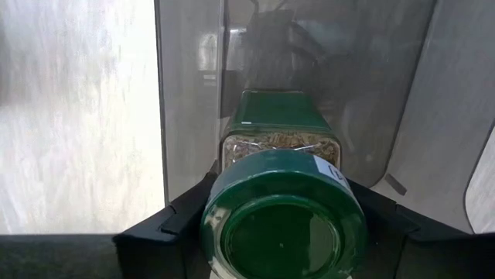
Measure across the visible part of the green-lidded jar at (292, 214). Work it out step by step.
Real size ≈ 3.9 cm
Edge pixels: (203, 214), (362, 214)
Size in pixels = 362 − 203 = 159 px
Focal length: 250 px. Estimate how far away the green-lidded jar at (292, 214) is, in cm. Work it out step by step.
Depth = focal length × real size / size in pixels = 250 × 3.9 / 159 = 6.1 cm
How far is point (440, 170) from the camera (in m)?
0.179
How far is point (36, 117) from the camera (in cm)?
17.1
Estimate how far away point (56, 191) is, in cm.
19.3
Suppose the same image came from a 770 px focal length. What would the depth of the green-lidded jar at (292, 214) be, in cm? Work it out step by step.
Depth = focal length × real size / size in pixels = 770 × 3.9 / 159 = 18.9 cm
